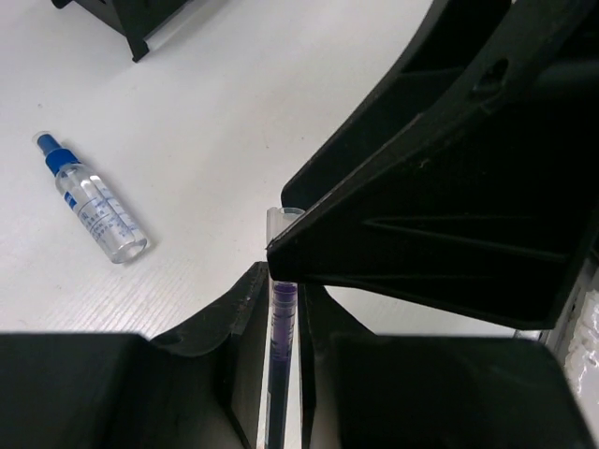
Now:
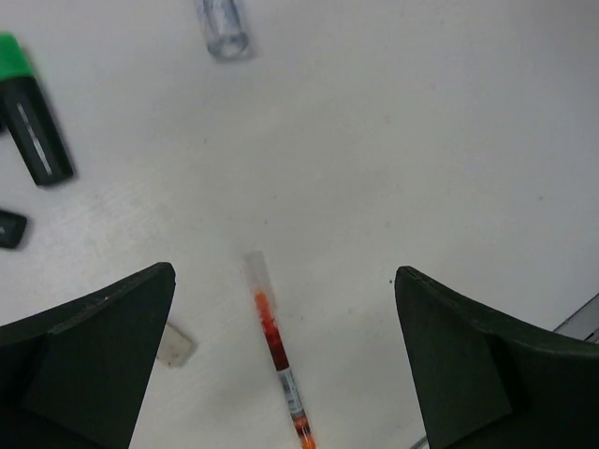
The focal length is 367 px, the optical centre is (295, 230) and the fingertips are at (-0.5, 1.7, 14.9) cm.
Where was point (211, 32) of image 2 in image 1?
[110, 251]
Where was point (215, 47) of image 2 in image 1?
[118, 258]
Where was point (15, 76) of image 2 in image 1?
out of view
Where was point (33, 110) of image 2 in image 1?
out of view
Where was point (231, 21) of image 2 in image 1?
[124, 234]
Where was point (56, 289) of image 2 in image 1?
out of view
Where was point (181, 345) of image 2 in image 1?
out of view
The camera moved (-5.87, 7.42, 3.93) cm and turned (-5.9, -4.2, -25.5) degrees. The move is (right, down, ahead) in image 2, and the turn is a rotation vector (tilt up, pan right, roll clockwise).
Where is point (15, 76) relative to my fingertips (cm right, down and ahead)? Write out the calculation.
Same point in image 1: out of view, so can't triangulate
Estimated depth ≈ 23.6 cm
Right of the camera ≈ -18.3 cm
Down from the camera ≈ -10.1 cm
From the fingertips = (right, down, depth) − fingertips = (-18.3, -10.1, 23.6) − (-0.5, 1.7, 14.9) = (-17.8, -11.8, 8.7) cm
Between the fingers? no
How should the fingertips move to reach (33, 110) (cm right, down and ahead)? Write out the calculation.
Same point in image 1: out of view, so can't triangulate
Estimated depth ≈ 23.7 cm
Right of the camera ≈ -17.2 cm
Down from the camera ≈ -7.8 cm
From the fingertips = (right, down, depth) − fingertips = (-17.2, -7.8, 23.7) − (-0.5, 1.7, 14.9) = (-16.7, -9.5, 8.8) cm
Between the fingers? no
